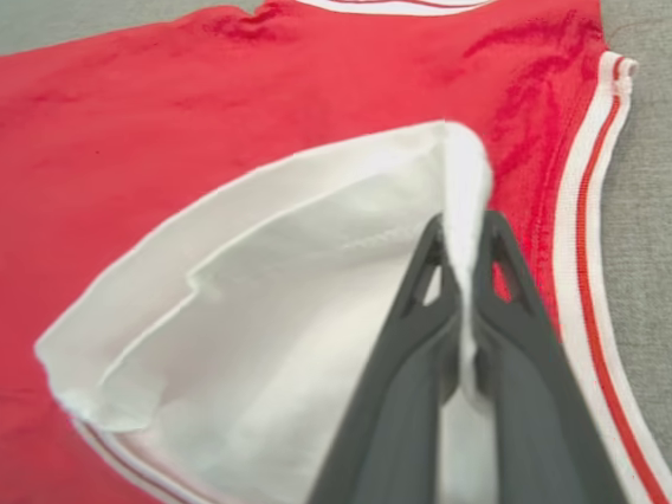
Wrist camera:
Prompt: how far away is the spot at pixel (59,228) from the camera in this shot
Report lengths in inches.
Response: around 10.8 inches

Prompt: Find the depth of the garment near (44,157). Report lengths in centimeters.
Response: around 31.2 centimeters

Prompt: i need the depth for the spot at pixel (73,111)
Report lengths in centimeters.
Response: around 32.6 centimeters

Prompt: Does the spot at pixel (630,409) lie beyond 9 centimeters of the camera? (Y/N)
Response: Y

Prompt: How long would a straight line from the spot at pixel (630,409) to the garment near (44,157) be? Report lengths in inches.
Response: around 11.3 inches

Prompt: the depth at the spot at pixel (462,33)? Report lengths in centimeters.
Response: around 23.4 centimeters

